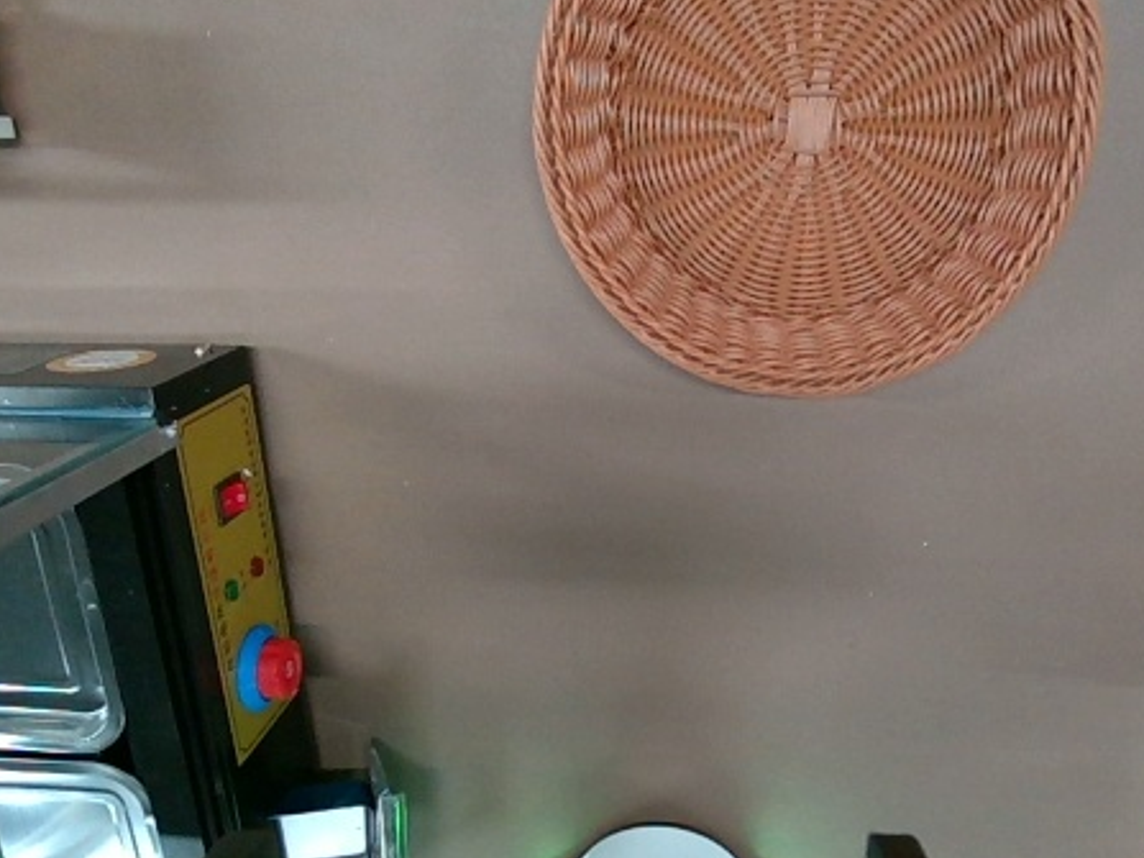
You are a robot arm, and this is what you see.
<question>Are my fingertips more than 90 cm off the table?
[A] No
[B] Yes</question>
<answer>A</answer>
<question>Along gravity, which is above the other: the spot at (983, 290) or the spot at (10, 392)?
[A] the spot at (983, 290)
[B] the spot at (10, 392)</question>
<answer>B</answer>
